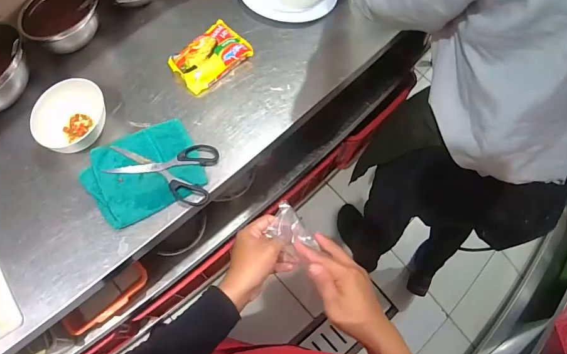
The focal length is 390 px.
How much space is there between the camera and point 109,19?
766 mm

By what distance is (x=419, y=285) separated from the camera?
4.333ft

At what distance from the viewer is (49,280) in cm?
54.7

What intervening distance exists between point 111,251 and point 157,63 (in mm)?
395

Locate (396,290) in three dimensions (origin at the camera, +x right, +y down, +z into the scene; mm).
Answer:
(434, 413, 1361)

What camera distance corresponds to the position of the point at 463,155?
1.485 feet

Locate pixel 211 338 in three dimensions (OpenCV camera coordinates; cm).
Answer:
(-7.7, 19.2, 42.7)

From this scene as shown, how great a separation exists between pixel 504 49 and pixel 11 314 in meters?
0.793

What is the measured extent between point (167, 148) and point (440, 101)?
444mm

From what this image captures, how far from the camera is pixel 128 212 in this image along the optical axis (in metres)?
0.588

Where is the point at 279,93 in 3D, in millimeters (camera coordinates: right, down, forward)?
(-5, -155, 717)

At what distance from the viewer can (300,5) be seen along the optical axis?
2.564 ft

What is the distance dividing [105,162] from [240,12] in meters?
0.436

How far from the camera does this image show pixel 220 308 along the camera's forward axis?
0.424 metres

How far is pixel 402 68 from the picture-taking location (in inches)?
45.73

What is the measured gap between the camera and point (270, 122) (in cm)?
68.8
